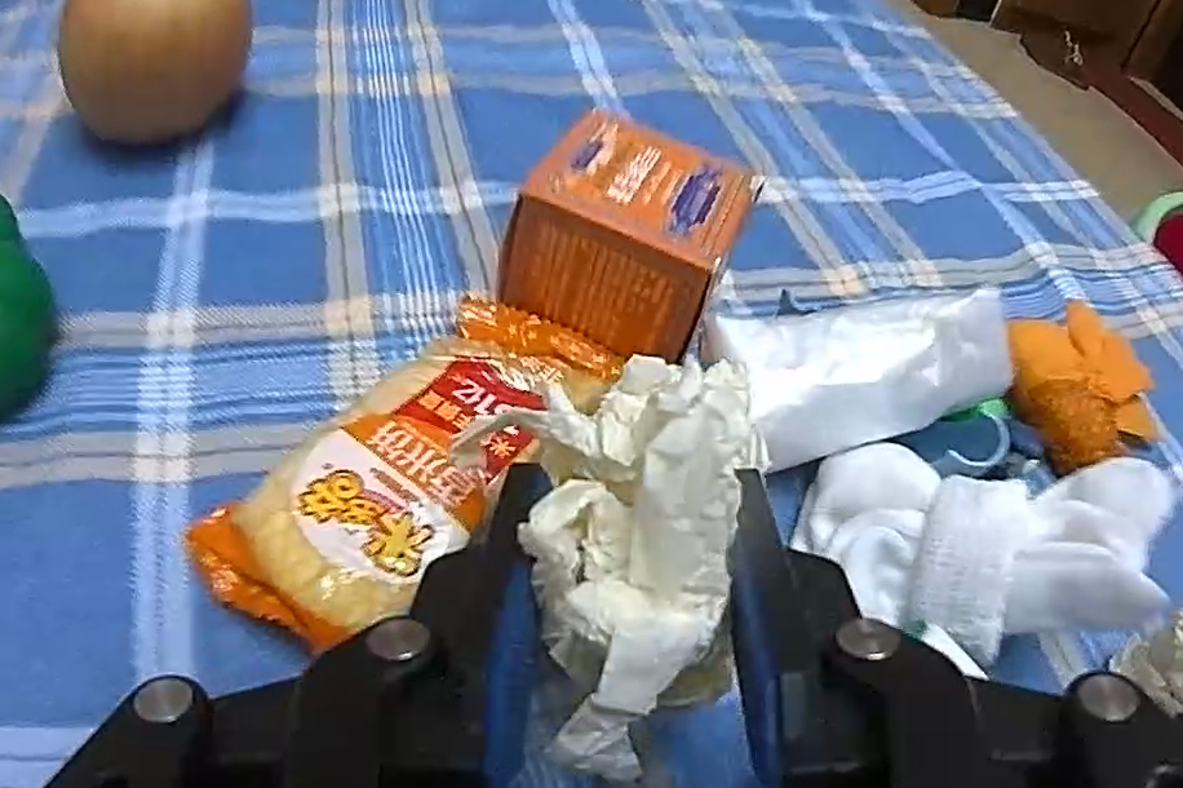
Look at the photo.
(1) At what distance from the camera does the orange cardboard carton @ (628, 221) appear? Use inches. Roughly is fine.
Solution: 7 inches
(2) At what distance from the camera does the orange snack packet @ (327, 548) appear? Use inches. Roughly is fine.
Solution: 5 inches
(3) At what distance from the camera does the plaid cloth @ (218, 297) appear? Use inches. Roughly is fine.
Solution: 7 inches
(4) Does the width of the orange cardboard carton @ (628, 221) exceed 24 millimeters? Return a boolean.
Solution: True
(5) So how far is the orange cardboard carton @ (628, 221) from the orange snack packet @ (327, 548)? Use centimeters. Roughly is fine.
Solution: 9 centimeters
